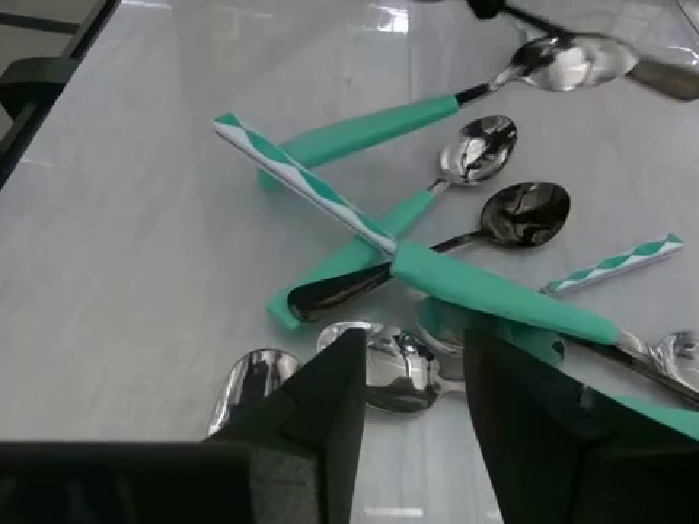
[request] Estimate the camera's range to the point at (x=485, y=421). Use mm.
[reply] 89 mm
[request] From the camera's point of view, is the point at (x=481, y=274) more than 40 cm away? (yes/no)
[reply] No
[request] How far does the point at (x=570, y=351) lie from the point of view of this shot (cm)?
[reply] 21.9 cm
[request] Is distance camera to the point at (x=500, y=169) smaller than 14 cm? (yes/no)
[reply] No
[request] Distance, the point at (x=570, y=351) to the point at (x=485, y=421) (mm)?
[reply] 153 mm
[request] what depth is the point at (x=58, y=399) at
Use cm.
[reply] 18.6 cm
